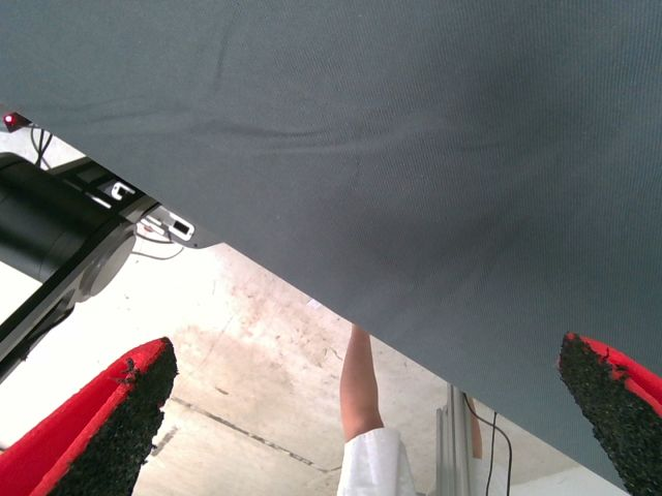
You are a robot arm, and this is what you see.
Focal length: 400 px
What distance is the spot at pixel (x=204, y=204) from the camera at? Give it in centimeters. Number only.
21.7
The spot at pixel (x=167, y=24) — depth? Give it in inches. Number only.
6.4
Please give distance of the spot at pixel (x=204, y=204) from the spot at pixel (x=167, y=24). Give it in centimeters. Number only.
8.7
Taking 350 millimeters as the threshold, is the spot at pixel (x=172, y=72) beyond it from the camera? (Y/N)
N.
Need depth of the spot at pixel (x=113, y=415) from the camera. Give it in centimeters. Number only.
7.0
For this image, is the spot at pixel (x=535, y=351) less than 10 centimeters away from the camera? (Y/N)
N.
